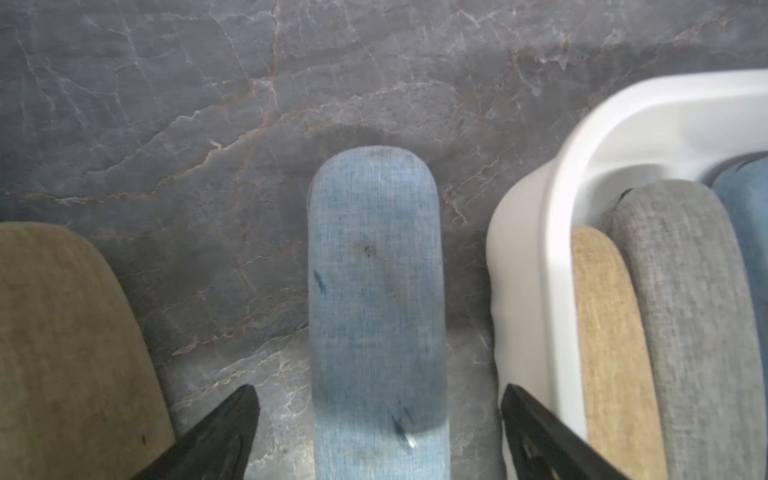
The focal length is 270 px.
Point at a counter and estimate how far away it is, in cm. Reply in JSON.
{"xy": [167, 103], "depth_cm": 13.5}
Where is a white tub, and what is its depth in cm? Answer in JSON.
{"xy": [557, 250], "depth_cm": 7.9}
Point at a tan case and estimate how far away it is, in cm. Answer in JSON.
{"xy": [62, 332], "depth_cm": 8.7}
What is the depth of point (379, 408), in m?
0.108
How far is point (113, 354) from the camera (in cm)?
10.0
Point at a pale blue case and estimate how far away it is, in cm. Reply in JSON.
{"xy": [373, 269], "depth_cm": 11.0}
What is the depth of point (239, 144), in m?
0.139
